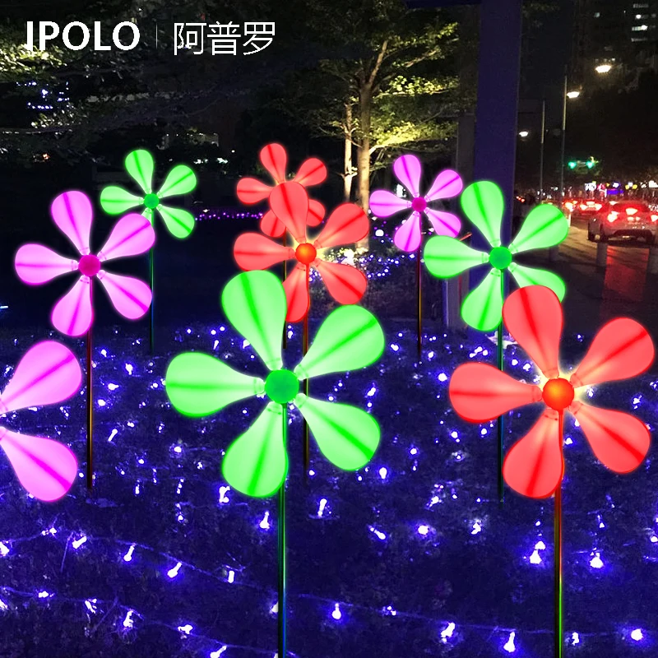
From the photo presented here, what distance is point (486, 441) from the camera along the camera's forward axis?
529cm

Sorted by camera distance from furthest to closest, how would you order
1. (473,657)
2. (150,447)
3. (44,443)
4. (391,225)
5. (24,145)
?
(391,225), (24,145), (150,447), (473,657), (44,443)

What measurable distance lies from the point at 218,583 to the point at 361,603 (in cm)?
61

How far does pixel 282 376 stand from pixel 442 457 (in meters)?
2.84

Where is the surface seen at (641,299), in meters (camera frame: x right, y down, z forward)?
(4.02, -0.38, 11.06)

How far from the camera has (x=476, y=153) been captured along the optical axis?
7.13 m

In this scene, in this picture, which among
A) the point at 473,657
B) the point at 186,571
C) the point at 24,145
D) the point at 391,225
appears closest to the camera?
the point at 473,657

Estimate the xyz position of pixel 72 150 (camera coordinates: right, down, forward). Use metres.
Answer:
(-2.42, -1.68, 8.12)

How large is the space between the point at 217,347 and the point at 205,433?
6.51 ft

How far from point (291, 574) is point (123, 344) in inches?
167

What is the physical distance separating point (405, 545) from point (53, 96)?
25.6 feet

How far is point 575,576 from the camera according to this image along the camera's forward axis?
3703 mm

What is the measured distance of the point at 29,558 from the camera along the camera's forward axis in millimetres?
3771

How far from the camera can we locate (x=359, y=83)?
13.1 metres

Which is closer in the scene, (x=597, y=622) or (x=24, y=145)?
(x=597, y=622)

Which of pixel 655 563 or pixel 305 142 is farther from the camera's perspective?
pixel 305 142

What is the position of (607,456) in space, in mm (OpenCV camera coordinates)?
(793, 362, 2453)

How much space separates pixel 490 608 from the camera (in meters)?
3.46

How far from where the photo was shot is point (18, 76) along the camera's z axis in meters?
7.08

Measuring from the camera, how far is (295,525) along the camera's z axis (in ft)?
13.6

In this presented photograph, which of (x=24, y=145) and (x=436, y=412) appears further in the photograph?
(x=24, y=145)

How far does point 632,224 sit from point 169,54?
15.2 m

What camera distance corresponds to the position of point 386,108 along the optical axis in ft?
42.4
